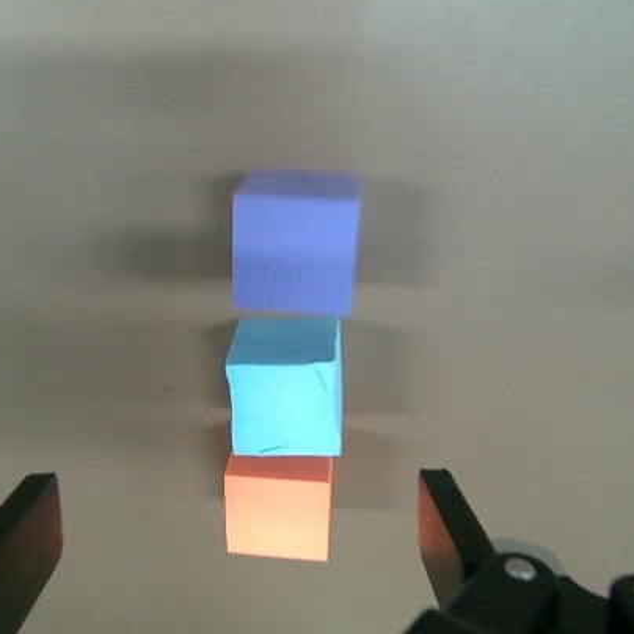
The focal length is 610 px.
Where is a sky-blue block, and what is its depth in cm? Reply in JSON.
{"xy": [284, 360], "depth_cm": 33.3}
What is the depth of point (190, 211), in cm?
36.5
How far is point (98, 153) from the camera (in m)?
0.359
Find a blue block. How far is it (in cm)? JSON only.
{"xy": [295, 240], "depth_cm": 30.2}
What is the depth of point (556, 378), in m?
0.375
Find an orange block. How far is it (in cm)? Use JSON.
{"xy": [278, 496], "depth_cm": 35.8}
